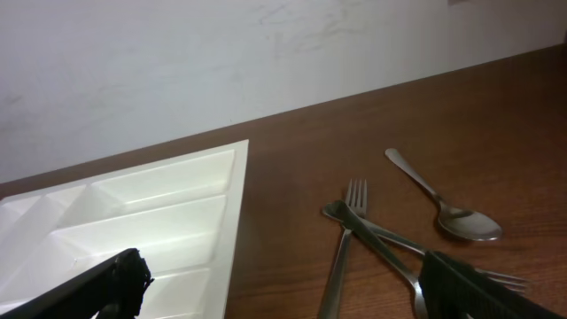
(1) Is it a move to the right to line the TCP up with the fork at (357,200)?
Solution: Yes.
(2) Are my fingertips within 170 mm of the spoon at (465,222)?
Solution: No.
(3) you're the gripper. is the thin metal handle at (392,154) less than 200 mm from your fingertips?
Solution: No.
(4) By how much should the gripper move forward to bring its tips level with the fork at (357,200)? (in millimetres) Reply in plain English.
Solution: About 222 mm along the axis.
